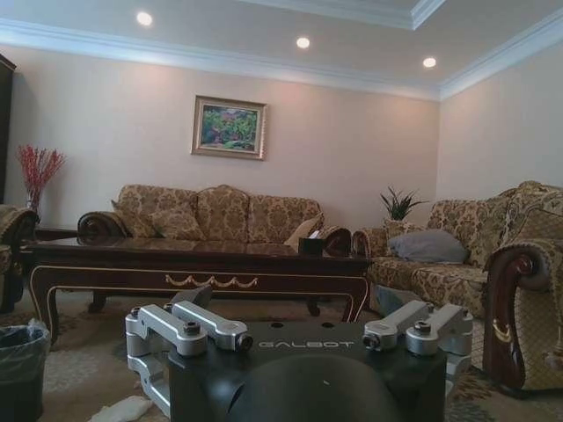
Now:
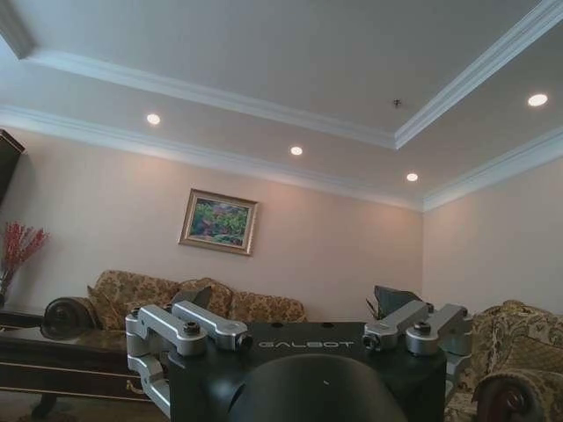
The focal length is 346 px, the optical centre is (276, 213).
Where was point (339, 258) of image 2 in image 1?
[352, 156]
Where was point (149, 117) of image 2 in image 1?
[139, 17]
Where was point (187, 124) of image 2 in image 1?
[182, 21]
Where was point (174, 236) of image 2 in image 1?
[185, 146]
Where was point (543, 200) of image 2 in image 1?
out of view
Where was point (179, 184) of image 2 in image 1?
[182, 91]
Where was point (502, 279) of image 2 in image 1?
[520, 163]
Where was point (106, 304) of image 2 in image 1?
[131, 216]
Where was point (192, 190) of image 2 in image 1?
[197, 97]
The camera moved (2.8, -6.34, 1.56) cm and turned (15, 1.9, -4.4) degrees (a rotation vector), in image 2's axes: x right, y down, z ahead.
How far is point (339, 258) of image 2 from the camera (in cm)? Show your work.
Match in image 1: (352, 156)
Lens distortion: small
With the camera's turn undone = (352, 156) rotated by (-15, -1.9, 4.4) degrees = (340, 253)
Parallax in y = 253 - 258 = -5 px, too small to triangulate
Estimated depth ≈ 408.1 cm
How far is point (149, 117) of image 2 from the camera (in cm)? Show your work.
Match in image 1: (139, 17)
Lens distortion: small
With the camera's turn undone = (139, 17) rotated by (-15, -1.9, 4.4) degrees = (152, 113)
Parallax in y = 113 - 117 = -4 px, too small to triangulate
Estimated depth ≈ 351.8 cm
